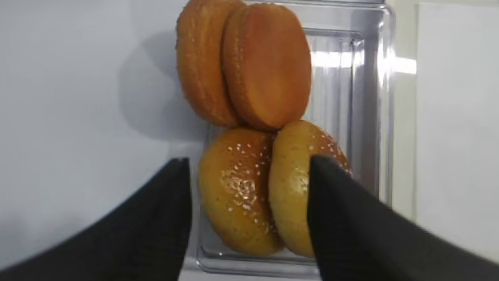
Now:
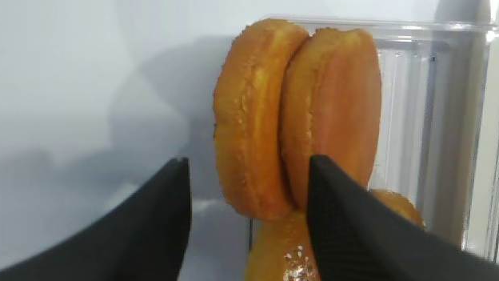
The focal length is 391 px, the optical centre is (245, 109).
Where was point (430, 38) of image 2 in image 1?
[348, 28]
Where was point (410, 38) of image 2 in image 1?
[333, 28]
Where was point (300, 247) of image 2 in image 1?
[239, 145]
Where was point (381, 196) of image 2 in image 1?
[302, 120]
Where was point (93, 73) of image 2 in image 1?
[111, 47]
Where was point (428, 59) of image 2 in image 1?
[348, 44]
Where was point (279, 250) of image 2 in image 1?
[223, 145]
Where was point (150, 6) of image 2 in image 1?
[153, 4]
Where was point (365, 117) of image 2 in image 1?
[289, 63]
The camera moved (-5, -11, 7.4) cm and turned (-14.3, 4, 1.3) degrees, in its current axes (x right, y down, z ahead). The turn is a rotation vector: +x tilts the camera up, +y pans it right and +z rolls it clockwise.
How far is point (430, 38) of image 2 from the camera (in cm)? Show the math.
Match in image 1: (348, 28)
Lens distortion: small
Without the rotation = (348, 28) rotated by (14.3, -4, -1.3) degrees = (324, -82)
Parallax in y = -82 - 38 = -120 px
Pixels from centre = -82 - 109 = -191 px
Depth = (focal length * move down - pixels from centre * move ahead) / parallax = (391 * (-11) - (-191) * 7.4) / (-120) = (-4301 - (-1413.4)) / (-120) = -2887.6 / (-120) = 24.1 cm
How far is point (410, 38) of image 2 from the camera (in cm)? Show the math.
Match in image 1: (333, 28)
Lens distortion: small
Without the rotation = (333, 28) rotated by (14.3, -4, -1.3) degrees = (308, -82)
Parallax in y = -82 - 38 = -120 px
Pixels from centre = -82 - 109 = -191 px
Depth = (focal length * move down - pixels from centre * move ahead) / parallax = (391 * (-11) - (-191) * 7.4) / (-120) = (-4301 - (-1413.4)) / (-120) = -2887.6 / (-120) = 24.1 cm
